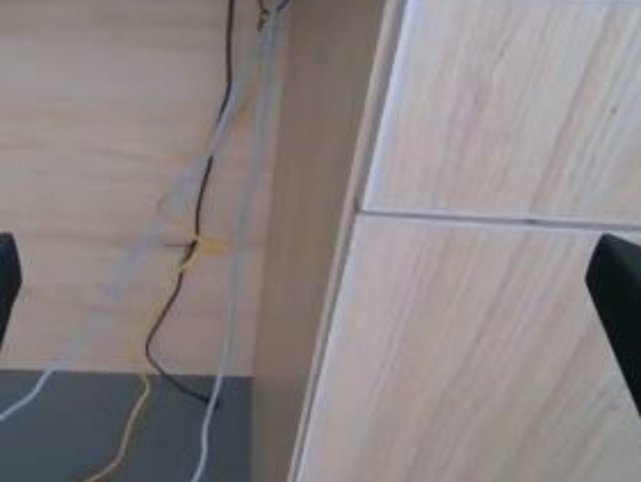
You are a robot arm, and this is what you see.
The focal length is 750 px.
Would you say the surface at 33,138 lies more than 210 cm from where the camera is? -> no
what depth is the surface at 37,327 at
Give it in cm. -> 118.7 cm
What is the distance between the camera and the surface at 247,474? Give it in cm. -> 116.4 cm
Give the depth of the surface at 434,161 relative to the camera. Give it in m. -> 0.344 m
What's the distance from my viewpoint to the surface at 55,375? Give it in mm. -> 1246 mm
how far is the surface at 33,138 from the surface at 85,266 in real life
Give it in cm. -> 22.5 cm
